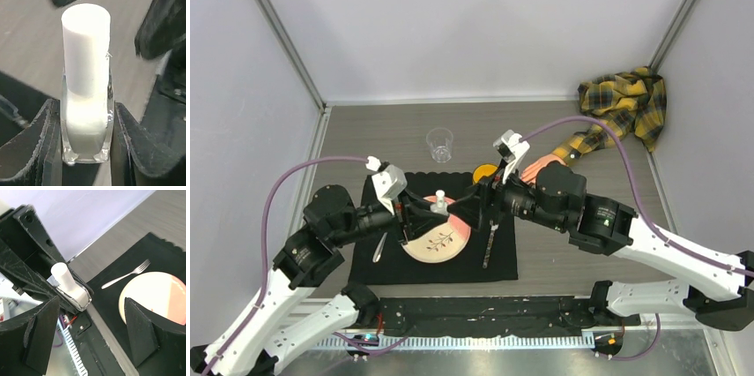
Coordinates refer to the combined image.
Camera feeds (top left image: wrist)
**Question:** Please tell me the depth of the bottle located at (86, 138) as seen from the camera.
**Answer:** 0.12 m

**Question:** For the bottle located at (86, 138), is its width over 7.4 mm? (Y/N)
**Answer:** Y

